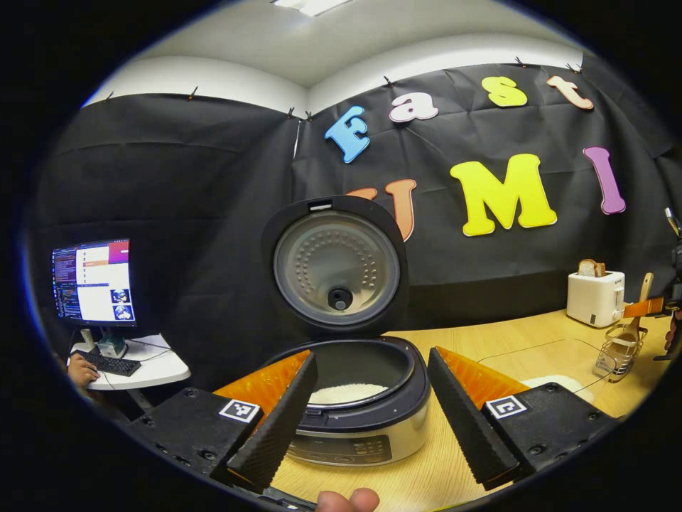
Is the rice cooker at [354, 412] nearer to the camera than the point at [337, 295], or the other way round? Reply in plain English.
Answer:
In the comparison between the point at [337, 295] and the rice cooker at [354, 412], the closer to the camera is the rice cooker at [354, 412].
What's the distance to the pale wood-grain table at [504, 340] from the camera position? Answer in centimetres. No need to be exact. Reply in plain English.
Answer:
The z-distance from the camera to the pale wood-grain table at [504, 340] is 46cm.
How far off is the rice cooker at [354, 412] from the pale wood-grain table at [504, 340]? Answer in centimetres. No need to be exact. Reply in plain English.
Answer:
A string stretched from the pale wood-grain table at [504, 340] to the rice cooker at [354, 412] would measure 53cm.
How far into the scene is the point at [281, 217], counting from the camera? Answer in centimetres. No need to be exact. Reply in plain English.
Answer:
The point at [281, 217] lies at roughly 31cm from the camera.
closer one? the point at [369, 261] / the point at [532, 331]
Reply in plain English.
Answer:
The point at [369, 261] and the point at [532, 331] differ in depth, and the closer of them is the point at [369, 261].
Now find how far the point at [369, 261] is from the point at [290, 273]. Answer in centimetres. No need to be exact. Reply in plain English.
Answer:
The point at [369, 261] lies at a distance from the point at [290, 273] of about 13cm.
